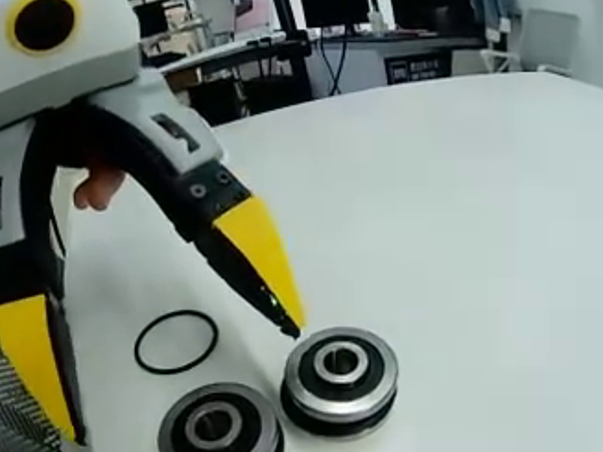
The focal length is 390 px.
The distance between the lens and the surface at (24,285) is 3.9in.
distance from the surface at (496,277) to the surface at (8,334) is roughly 8.7in
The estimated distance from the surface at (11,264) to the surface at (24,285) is 0.4in.
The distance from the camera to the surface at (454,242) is 9.0in.
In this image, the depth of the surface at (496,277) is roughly 7.6in.
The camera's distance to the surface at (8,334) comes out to 3.6in.
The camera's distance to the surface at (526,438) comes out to 4.4in.
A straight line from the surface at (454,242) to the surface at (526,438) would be 5.2in long.
